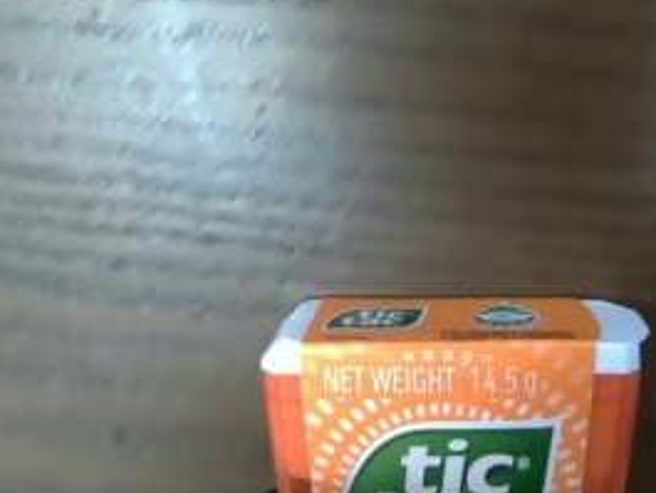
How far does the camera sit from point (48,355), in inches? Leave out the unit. 3.9
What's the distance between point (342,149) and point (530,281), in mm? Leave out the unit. 26
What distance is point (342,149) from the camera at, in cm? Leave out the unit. 9.0
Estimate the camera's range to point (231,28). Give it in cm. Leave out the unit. 8.8
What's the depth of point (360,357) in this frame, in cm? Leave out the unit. 7.7
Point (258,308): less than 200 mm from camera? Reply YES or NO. YES
